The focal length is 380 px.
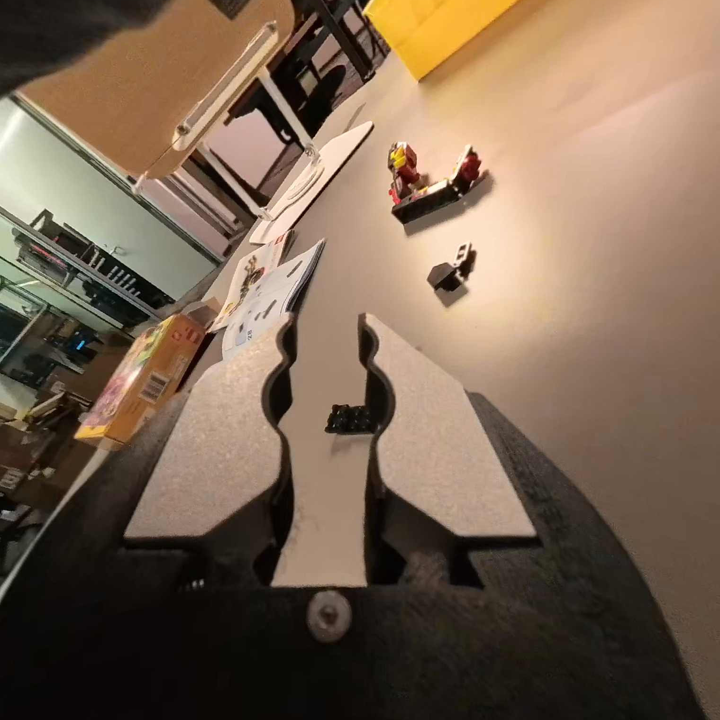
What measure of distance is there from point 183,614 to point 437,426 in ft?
0.192

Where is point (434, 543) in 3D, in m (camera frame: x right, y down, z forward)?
(0.012, 0.032, 0.067)

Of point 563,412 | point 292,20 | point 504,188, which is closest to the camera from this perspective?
point 563,412

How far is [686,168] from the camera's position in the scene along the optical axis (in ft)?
0.561

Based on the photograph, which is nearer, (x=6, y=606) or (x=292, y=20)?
(x=6, y=606)

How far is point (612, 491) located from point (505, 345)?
0.239ft

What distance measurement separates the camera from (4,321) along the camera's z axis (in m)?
4.490

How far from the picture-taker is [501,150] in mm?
276

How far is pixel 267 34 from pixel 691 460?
61.5 cm

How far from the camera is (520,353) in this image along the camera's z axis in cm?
17.0

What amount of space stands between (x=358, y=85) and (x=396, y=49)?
13.819ft

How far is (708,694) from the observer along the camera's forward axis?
3.54 inches

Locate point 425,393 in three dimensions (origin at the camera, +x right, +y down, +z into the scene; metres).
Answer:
(0.016, 0.008, 0.097)

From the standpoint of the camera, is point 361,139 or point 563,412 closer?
point 563,412

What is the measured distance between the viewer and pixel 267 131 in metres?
4.847

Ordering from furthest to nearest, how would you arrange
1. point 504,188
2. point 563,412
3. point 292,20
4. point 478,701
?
point 292,20, point 504,188, point 563,412, point 478,701

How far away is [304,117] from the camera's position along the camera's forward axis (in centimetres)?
267.0

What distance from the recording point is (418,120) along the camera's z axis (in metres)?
0.426

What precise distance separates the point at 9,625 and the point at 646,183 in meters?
0.247

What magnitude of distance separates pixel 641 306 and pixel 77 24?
190mm

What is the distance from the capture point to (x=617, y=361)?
0.470ft

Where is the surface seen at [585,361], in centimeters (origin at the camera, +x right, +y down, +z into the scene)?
(8.4, 0.0, 15.0)

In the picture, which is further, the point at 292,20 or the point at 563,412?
the point at 292,20
